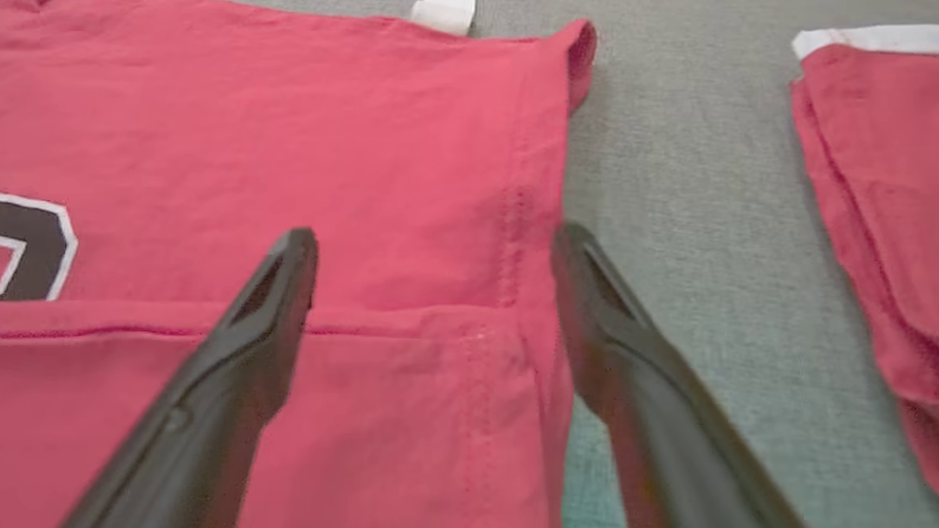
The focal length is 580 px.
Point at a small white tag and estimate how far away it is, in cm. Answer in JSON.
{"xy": [443, 12], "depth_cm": 26.7}
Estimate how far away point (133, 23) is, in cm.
25.3
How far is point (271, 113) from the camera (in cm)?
21.4
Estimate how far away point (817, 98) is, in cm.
19.9
